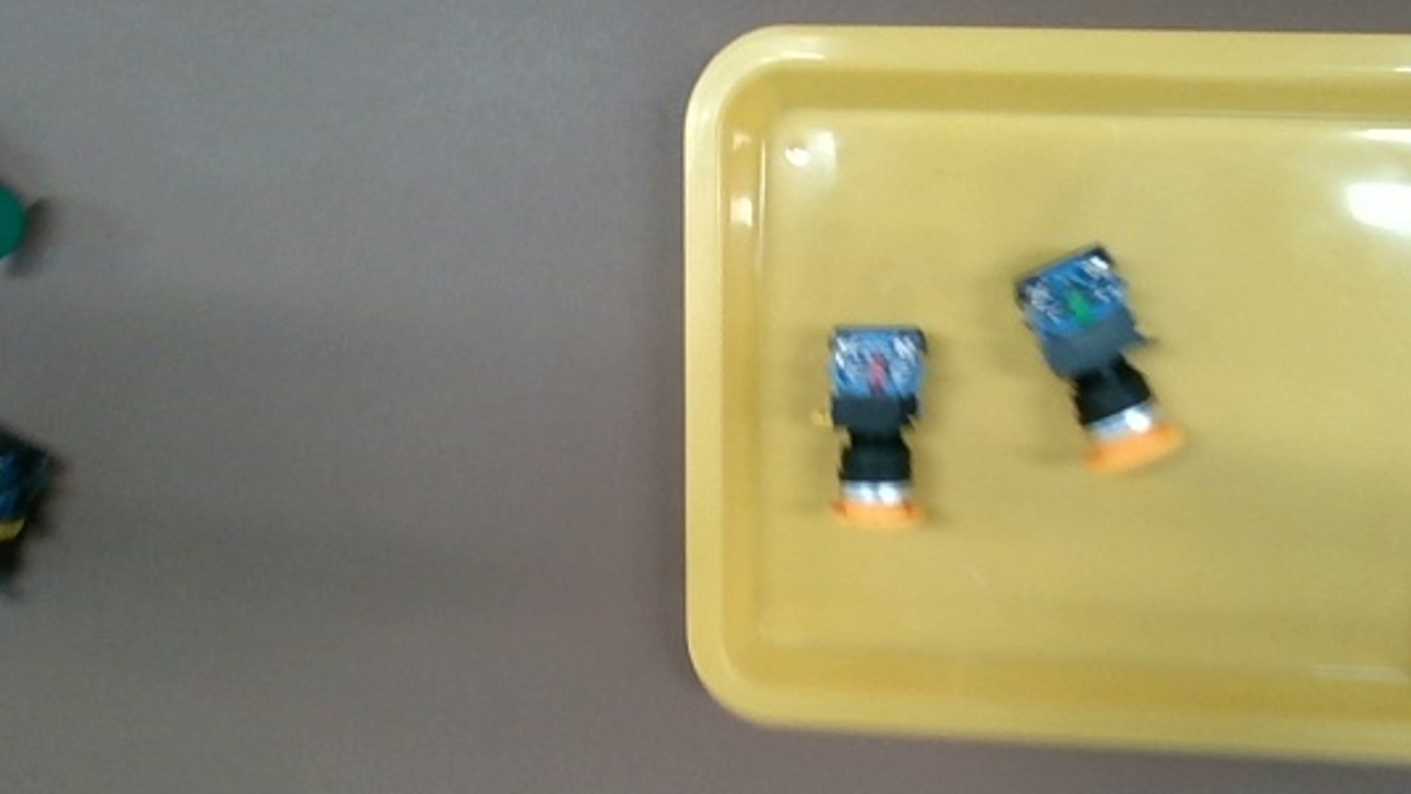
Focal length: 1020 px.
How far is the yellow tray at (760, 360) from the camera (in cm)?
38.8
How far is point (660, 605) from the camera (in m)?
0.443
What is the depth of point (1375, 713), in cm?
41.4
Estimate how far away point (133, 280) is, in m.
0.426
